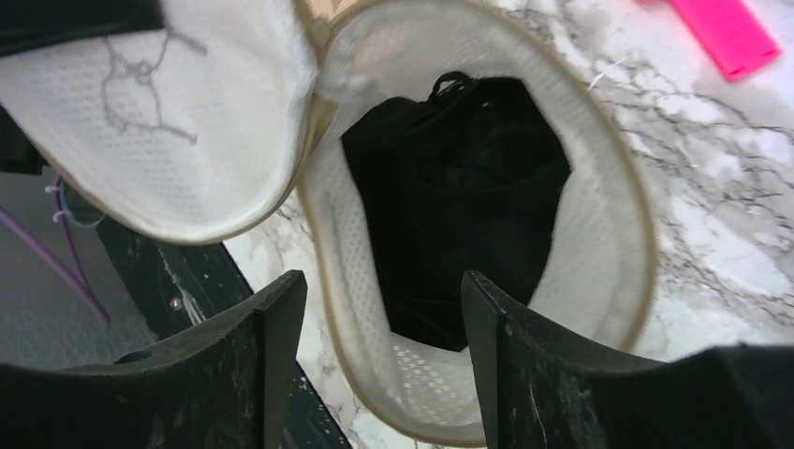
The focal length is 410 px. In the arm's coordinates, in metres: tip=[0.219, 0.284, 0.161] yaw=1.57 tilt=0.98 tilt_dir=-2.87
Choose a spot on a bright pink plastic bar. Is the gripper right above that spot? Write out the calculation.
Bright pink plastic bar: pixel (740, 46)
Spot straight below the gripper: (466, 261)
Error right in the picture: about 0.158 m
Error up in the picture: about 0.121 m
Picture right, in the arm's axes = (cos(yaw), sin(yaw)) = (cos(1.57), sin(1.57)) = (0.001, 1.000)
Picture up, in the arm's axes = (-sin(yaw), cos(yaw)) = (-1.000, 0.001)
Move = error right * picture right + error up * picture up = 0.158 * (0.001, 1.000) + 0.121 * (-1.000, 0.001) = (-0.121, 0.158) m
Goal = tip + move = (0.219, 0.284) + (-0.121, 0.158) = (0.098, 0.442) m
Length of the move = sqrt((-0.121)^2 + 0.158^2) = 0.199 m
Lined up (within 0.02 m)? 0.199 >= 0.02, so no
